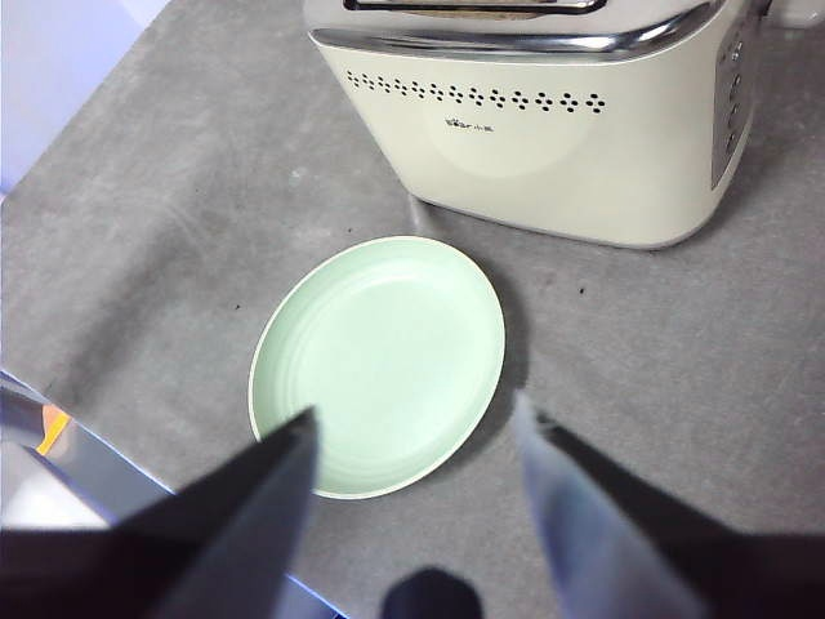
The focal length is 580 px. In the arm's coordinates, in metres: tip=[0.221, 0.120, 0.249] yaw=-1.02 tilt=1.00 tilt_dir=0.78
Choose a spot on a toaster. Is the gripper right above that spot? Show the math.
Toaster: pixel (580, 119)
Where the gripper would land: (561, 584)
Error right in the image ≈ 0.053 m
Error up in the image ≈ 0.193 m
Image right, in the arm's axes = (cos(yaw), sin(yaw)) = (cos(-1.02), sin(-1.02)) = (0.523, -0.852)
Image up, in the arm's axes = (-sin(yaw), cos(yaw)) = (0.852, 0.523)
Move = error right · image right + error up · image up = 0.053 · (0.523, -0.852) + 0.193 · (0.852, 0.523) = (0.192, 0.056) m
Goal = tip + move = (0.221, 0.120) + (0.192, 0.056) = (0.413, 0.176) m
Distance to move = √(0.192² + 0.056²) = 0.200 m
Lined up (within 0.02 m)? 0.200 ≥ 0.02, so no
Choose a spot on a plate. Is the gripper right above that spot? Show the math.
Plate: pixel (384, 341)
Where the gripper would land: (561, 584)
Error right in the image ≈ -0.108 m
Error up in the image ≈ 0.167 m
Image right, in the arm's axes = (cos(yaw), sin(yaw)) = (cos(-1.02), sin(-1.02)) = (0.523, -0.852)
Image up, in the arm's axes = (-sin(yaw), cos(yaw)) = (0.852, 0.523)
Move = error right · image right + error up · image up = -0.108 · (0.523, -0.852) + 0.167 · (0.852, 0.523) = (0.086, 0.179) m
Goal = tip + move = (0.221, 0.120) + (0.086, 0.179) = (0.307, 0.299) m
Distance to move = √(0.086² + 0.179²) = 0.199 m
Lined up (within 0.02 m)? 0.199 ≥ 0.02, so no
